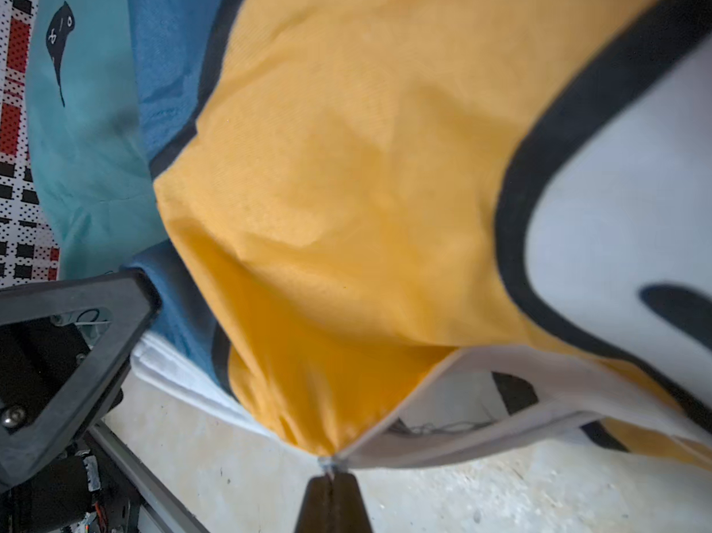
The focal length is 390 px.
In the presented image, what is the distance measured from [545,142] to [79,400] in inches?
6.37

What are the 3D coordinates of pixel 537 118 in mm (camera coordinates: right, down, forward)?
(28, -21, 64)

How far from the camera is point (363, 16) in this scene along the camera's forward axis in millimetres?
74

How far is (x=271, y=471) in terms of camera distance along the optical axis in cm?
23.9

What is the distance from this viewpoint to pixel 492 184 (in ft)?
0.236

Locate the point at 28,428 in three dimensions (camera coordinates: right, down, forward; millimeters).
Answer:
(-120, 55, 128)

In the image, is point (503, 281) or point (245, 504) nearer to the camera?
point (503, 281)

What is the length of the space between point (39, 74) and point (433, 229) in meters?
0.402

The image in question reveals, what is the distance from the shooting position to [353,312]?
4.12 inches

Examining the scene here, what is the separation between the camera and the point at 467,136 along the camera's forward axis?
7.1cm

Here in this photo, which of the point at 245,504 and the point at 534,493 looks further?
the point at 245,504

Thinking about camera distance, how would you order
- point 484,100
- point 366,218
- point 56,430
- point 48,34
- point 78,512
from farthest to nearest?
point 78,512, point 48,34, point 56,430, point 366,218, point 484,100

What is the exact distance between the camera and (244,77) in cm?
9.1

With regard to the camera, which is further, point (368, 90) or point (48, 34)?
point (48, 34)

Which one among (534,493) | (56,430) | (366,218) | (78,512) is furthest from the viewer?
(78,512)

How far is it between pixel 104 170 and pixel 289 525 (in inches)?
11.24

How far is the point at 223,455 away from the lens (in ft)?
0.882

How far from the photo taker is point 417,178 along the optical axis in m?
0.078

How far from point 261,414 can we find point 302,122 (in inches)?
2.98

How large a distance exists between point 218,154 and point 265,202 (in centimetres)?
1.9

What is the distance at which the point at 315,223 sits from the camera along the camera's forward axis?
0.311 ft

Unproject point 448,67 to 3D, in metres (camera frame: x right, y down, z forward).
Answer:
(0.015, -0.031, 0.068)
